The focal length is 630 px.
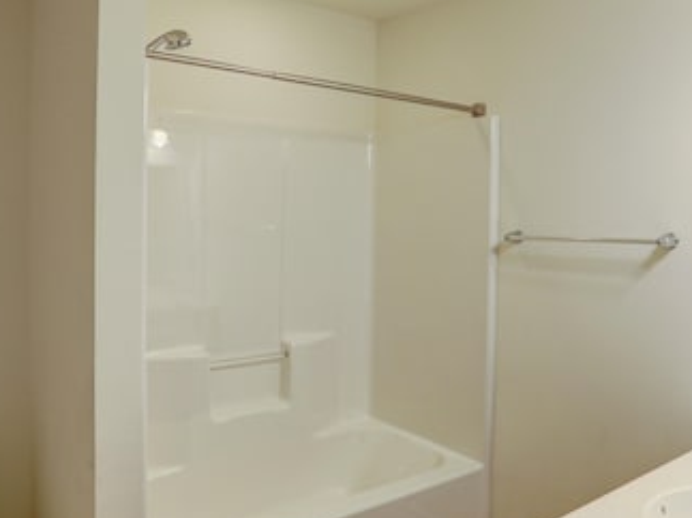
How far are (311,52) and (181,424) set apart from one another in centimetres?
175

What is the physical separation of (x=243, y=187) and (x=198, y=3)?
794mm

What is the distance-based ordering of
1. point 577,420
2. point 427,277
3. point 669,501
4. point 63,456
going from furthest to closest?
point 427,277
point 577,420
point 63,456
point 669,501

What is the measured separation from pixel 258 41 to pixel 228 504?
1.99 metres

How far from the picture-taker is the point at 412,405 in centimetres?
294

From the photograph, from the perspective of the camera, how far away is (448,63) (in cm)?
275

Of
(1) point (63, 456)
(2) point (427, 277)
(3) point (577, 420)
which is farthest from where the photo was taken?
(2) point (427, 277)

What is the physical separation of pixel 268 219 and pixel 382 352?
34.3 inches

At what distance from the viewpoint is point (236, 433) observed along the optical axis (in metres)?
2.75

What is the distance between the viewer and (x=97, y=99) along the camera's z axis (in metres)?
1.51

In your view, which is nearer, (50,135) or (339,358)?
(50,135)

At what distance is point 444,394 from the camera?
109 inches

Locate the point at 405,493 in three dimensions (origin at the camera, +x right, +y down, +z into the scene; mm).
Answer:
(217, 845, 2345)

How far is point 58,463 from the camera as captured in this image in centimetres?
195

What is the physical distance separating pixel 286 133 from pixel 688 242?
5.56 ft

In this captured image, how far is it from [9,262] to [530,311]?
194 cm

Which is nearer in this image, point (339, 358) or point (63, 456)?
point (63, 456)

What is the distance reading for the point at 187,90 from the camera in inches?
100

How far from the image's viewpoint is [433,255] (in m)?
2.80

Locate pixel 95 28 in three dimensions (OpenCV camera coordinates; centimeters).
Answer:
(-62, -57, 152)

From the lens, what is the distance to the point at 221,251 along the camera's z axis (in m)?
2.71

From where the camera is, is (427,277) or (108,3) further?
(427,277)

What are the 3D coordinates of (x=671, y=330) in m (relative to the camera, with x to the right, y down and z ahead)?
(1.04, 0.22, 2.02)
